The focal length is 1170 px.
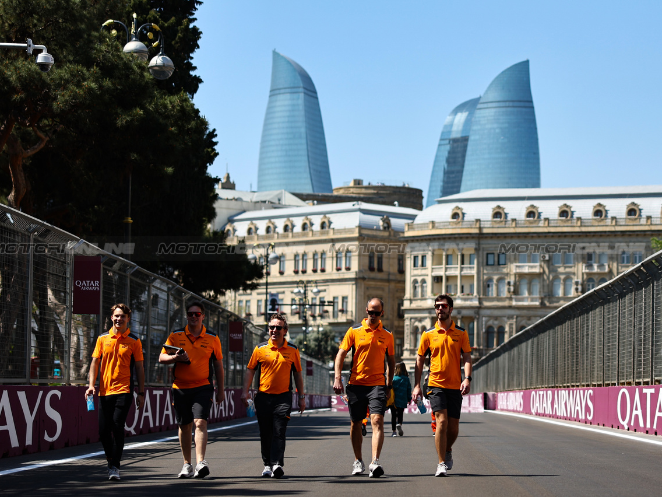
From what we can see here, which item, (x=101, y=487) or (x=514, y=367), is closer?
(x=101, y=487)

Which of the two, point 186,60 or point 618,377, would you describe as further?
point 186,60

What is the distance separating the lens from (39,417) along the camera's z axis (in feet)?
49.3

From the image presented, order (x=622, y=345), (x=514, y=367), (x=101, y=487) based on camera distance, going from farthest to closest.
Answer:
(x=514, y=367) → (x=622, y=345) → (x=101, y=487)

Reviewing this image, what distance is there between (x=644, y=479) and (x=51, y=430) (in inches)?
311

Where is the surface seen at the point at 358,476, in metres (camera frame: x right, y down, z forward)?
(0.28, 2.32, 11.92)

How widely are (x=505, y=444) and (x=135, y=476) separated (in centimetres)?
818

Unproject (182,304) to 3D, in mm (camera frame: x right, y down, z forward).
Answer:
(-3153, 1191, 24744)

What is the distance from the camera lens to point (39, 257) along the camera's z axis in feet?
52.3

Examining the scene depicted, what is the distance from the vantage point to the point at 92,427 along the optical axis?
17.3 meters

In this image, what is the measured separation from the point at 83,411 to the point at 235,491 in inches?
292

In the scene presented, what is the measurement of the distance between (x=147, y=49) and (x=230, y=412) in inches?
408

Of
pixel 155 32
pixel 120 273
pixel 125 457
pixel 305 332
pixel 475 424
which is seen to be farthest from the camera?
pixel 305 332

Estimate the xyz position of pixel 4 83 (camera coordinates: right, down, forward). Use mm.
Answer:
(-7584, -3822, 27080)

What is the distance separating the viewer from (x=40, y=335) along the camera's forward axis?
16.1 metres

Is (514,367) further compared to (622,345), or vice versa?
(514,367)

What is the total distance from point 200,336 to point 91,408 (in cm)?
137

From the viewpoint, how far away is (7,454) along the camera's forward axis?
13.7 m

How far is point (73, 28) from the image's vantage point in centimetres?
2838

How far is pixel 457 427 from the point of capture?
1164 centimetres

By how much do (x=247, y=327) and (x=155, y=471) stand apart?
2445cm

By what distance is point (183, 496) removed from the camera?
9.70 meters

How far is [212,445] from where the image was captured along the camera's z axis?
17.9 m
